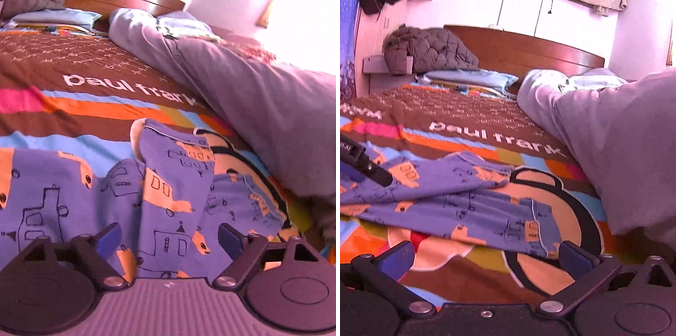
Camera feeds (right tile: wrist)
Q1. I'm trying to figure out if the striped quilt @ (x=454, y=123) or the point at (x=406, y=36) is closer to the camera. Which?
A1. Going with the striped quilt @ (x=454, y=123).

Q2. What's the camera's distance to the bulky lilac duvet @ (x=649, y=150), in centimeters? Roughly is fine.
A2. 25 centimeters from the camera.

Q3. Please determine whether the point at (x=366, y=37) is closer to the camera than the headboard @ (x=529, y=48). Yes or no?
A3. yes

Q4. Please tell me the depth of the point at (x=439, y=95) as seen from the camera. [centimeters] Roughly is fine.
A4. It's roughly 116 centimeters from the lens.

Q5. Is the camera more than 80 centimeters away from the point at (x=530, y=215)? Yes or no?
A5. no

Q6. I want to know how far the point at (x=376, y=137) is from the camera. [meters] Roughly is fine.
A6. About 0.47 meters.

